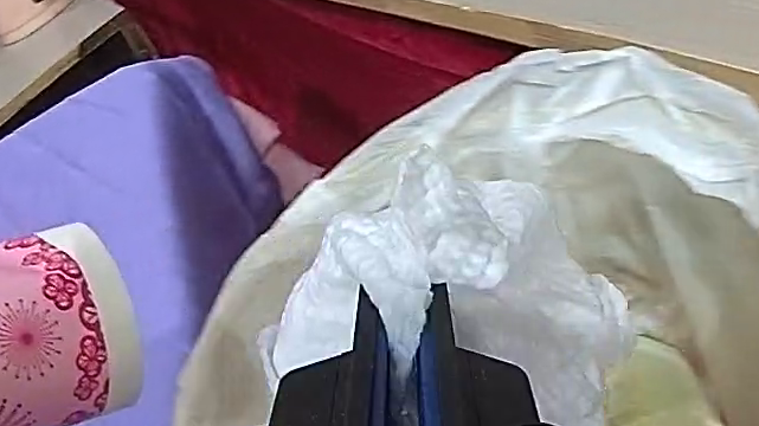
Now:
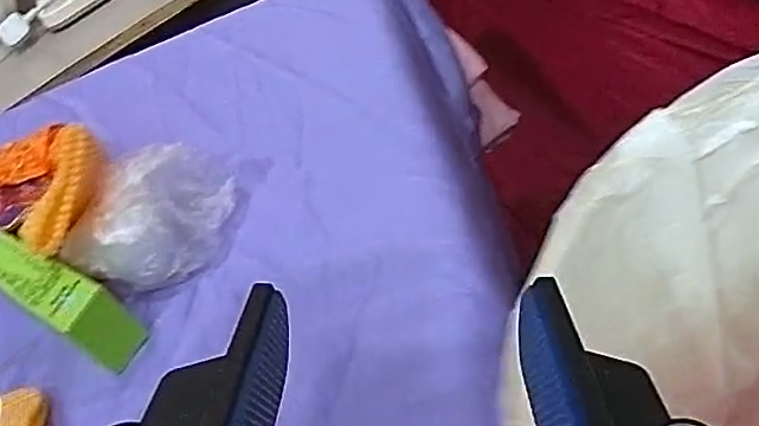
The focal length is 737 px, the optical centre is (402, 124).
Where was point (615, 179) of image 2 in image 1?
[277, 248]
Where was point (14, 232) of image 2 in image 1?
out of view
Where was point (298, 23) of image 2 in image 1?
[89, 119]
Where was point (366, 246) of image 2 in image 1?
hidden
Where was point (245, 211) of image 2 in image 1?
hidden
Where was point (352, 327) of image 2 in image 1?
hidden
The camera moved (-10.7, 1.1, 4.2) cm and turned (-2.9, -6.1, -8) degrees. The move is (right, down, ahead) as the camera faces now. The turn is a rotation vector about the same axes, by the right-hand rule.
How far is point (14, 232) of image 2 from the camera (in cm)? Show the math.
Same point in image 1: out of view, so can't triangulate
Depth by eye ≈ 41.7 cm
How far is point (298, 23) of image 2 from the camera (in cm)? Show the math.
Same point in image 1: (89, 119)
Lens distortion: too large to triangulate
Depth by eye ≈ 51.6 cm
